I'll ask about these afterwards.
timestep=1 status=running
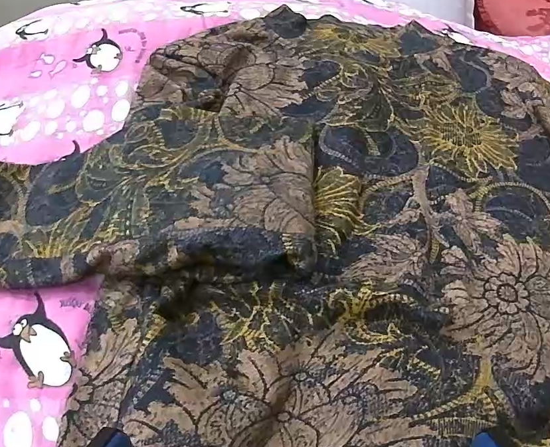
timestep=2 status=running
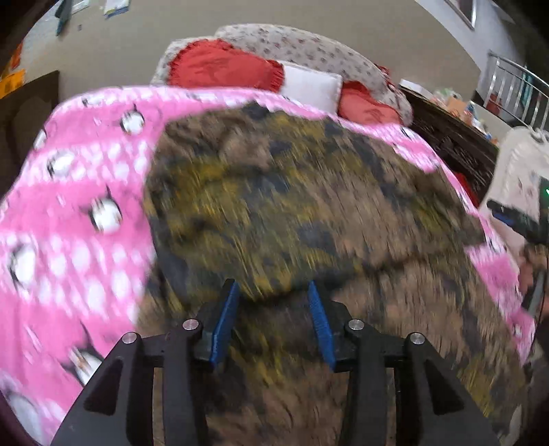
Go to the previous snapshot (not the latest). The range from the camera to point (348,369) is 17.1 centimetres.
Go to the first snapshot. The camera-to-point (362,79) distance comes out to 31.0 centimetres.
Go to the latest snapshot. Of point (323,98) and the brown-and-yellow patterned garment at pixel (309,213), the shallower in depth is the brown-and-yellow patterned garment at pixel (309,213).
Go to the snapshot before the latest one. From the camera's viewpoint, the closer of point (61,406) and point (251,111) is point (61,406).
